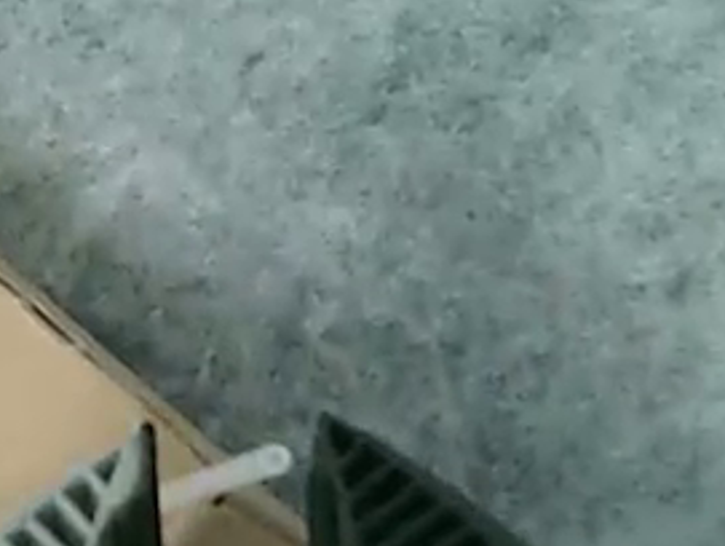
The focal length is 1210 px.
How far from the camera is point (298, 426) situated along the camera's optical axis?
176 millimetres

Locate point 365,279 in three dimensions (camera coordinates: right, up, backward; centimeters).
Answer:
(0.0, -0.1, -18.0)

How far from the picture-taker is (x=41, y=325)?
0.629ft

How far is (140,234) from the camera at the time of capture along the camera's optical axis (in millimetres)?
190

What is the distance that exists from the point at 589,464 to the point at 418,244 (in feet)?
0.131

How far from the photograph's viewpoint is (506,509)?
16.6 cm

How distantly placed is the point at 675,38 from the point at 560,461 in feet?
0.211

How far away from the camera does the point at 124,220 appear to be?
19.2 cm

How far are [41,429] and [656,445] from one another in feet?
0.304

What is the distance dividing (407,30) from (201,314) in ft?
0.180

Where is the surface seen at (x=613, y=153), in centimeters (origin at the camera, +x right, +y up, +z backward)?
(3.6, 1.7, -17.8)

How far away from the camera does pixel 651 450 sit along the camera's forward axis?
0.164m

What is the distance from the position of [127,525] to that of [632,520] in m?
0.074

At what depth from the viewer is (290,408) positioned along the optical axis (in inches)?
6.96

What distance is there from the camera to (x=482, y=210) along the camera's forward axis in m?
0.179

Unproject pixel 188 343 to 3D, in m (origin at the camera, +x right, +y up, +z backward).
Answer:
(-0.027, -0.011, -0.183)

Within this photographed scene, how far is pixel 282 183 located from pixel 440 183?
0.97 inches

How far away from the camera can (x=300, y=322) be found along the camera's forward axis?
0.591ft
